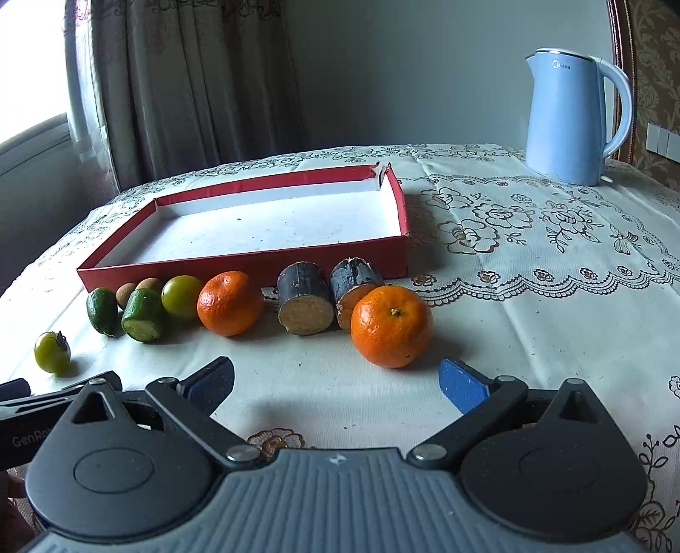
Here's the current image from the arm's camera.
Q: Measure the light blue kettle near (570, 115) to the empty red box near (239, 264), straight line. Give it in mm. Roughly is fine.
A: ~520 millimeters
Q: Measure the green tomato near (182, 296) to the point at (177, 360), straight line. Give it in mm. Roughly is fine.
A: ~45 millimeters
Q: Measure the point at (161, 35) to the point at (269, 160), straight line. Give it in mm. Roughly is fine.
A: ~580 millimeters
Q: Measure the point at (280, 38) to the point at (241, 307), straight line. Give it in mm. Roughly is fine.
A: ~1327 millimeters
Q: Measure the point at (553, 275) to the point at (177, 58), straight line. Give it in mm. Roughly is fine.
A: ~1008 millimeters
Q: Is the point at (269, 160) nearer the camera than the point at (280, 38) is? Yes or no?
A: Yes
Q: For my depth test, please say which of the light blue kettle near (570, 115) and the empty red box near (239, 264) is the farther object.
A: The light blue kettle
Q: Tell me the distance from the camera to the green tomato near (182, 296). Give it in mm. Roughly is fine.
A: ~201 millimeters
